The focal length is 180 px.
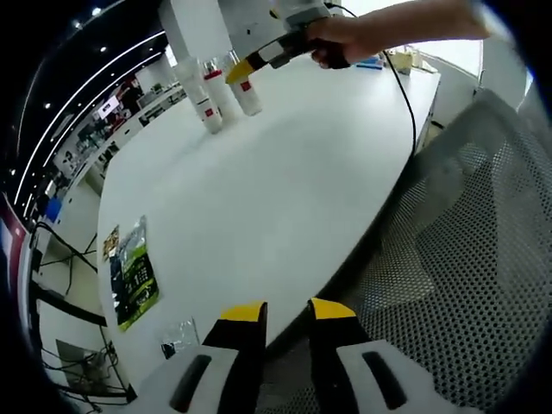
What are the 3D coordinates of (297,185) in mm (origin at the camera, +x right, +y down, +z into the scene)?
(15, -39, 212)

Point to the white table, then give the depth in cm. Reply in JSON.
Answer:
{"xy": [259, 189], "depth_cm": 22.0}

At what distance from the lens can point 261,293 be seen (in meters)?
0.150

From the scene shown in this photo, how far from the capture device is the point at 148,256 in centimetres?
19.6

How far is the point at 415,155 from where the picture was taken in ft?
0.687

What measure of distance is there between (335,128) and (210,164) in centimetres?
21.6

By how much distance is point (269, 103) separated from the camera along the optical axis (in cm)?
38.5

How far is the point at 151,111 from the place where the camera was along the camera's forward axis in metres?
2.689

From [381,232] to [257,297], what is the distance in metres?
0.140

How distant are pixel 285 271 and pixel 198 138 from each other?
14.18 inches

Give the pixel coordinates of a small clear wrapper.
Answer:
[178, 334]

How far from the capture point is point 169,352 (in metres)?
0.123

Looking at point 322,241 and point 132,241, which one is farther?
point 132,241

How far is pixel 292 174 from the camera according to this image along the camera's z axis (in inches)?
8.81

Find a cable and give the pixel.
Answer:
(400, 84)

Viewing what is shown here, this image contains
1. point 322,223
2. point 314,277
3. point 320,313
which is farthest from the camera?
point 322,223

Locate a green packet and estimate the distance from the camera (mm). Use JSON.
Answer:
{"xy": [136, 273], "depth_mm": 182}

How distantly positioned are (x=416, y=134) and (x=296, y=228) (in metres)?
0.281

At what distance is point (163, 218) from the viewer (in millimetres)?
230

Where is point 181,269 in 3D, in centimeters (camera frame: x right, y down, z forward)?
(-11.7, 5.8, 17.7)

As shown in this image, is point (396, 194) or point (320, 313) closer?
point (320, 313)
